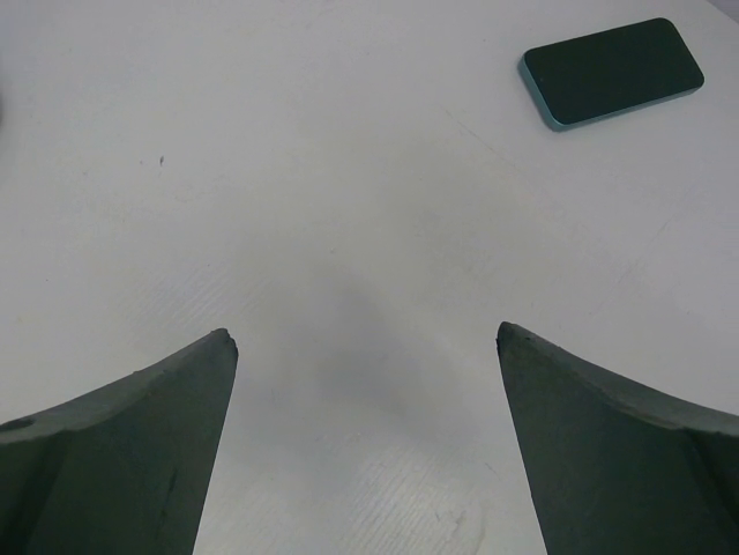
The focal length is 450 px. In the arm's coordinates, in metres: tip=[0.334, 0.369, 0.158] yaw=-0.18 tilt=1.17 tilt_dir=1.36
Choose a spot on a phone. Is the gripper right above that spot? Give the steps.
Phone: pixel (598, 75)
Going straight down, the gripper lands at: (350, 374)
Gap right in the image ≈ 0.192 m
Gap up in the image ≈ 0.231 m
Image right, in the arm's axes = (cos(yaw), sin(yaw)) = (cos(-0.18), sin(-0.18)) = (0.984, -0.179)
Image up, in the arm's axes = (-sin(yaw), cos(yaw)) = (0.179, 0.984)
Move = gap right * image right + gap up * image up = 0.192 * (0.984, -0.179) + 0.231 * (0.179, 0.984) = (0.230, 0.193) m
Target = tip + move = (0.334, 0.369) + (0.230, 0.193) = (0.564, 0.562) m
Length of the move = sqrt(0.230^2 + 0.193^2) = 0.300 m
Lined up (within 0.02 m)? 0.300 >= 0.02, so no
